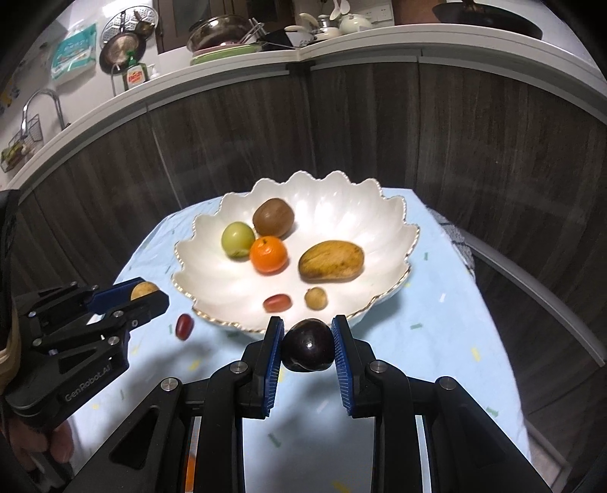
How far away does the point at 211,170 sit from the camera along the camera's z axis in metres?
0.552

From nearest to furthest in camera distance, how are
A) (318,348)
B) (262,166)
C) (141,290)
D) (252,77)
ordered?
1. (318,348)
2. (141,290)
3. (252,77)
4. (262,166)

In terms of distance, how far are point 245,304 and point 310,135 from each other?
23.62 inches

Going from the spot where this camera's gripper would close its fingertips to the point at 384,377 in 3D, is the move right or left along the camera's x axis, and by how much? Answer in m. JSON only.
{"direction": "right", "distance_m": 0.025}

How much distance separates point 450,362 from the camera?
0.173m

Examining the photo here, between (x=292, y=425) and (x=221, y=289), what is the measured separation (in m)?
0.174

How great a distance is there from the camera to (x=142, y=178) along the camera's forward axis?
1.476ft

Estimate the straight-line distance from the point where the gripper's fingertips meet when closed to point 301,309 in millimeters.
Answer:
115

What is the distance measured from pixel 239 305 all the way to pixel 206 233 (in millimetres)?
121

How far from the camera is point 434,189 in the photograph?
39.9 centimetres

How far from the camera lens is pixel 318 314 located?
233 mm

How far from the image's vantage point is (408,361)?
0.186 m

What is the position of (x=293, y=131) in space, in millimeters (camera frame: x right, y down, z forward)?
(-41, -387, 617)

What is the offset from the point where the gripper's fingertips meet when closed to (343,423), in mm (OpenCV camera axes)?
(29, 95, 26)

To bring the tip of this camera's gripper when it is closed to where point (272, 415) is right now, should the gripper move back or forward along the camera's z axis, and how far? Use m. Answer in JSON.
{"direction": "forward", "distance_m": 0.038}

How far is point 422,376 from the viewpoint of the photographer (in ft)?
0.564

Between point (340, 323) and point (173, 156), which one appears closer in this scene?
point (340, 323)

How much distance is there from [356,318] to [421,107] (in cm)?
39.9

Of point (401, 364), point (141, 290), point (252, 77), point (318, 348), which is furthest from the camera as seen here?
point (252, 77)

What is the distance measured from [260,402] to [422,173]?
476mm

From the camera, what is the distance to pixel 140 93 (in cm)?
31.9

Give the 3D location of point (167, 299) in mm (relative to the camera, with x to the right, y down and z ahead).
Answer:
(-102, 28, 148)

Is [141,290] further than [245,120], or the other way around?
[245,120]

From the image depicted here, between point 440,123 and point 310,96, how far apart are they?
41.0 cm

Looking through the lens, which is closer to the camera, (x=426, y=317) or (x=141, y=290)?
(x=141, y=290)

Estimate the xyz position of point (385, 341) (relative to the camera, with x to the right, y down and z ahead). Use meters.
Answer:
(0.075, 0.077, 0.206)

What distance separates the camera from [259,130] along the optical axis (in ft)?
1.844
